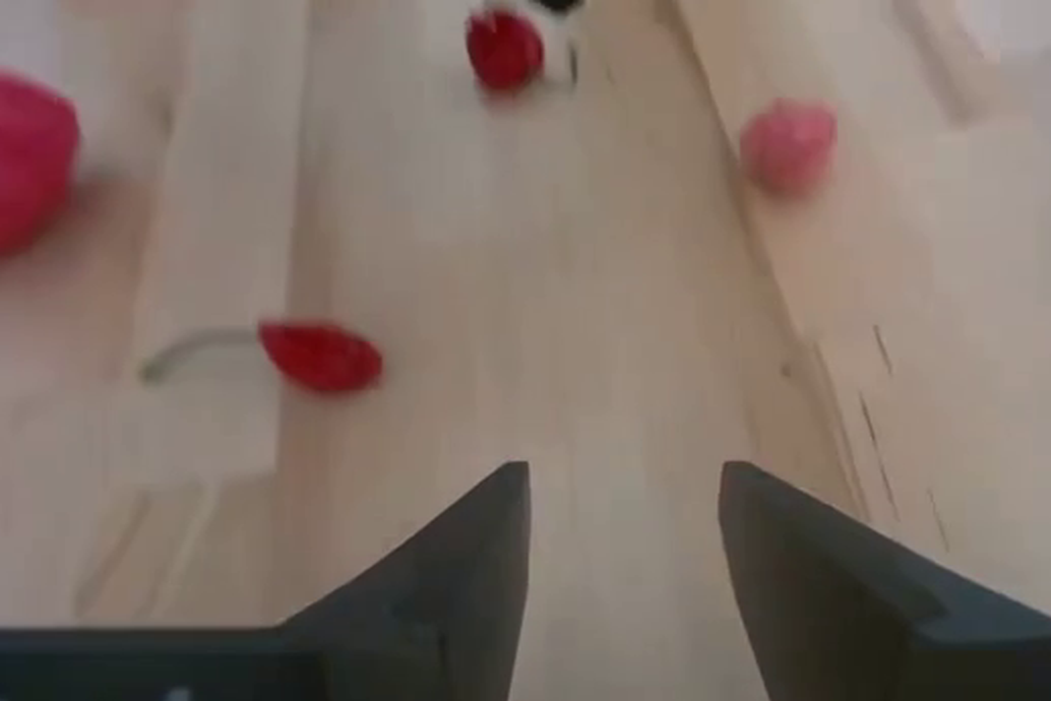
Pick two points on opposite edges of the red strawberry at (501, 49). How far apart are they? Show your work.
Physical span: about 2.3 cm
Edge pixels: (470, 55), (541, 43)
Span in the image = sqrt((541 - 470)^2 + (55 - 43)^2) = 72 px
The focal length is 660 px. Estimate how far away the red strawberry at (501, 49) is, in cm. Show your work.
Depth = focal length * physical span / span in the image = 660 * 2.3 / 72 = 21.1 cm
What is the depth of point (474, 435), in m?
0.167
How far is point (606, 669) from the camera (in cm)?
14.0
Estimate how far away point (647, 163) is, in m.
0.205
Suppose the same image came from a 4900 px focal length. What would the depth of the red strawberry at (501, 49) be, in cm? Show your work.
Depth = focal length * physical span / span in the image = 4900 * 2.3 / 72 = 156.5 cm
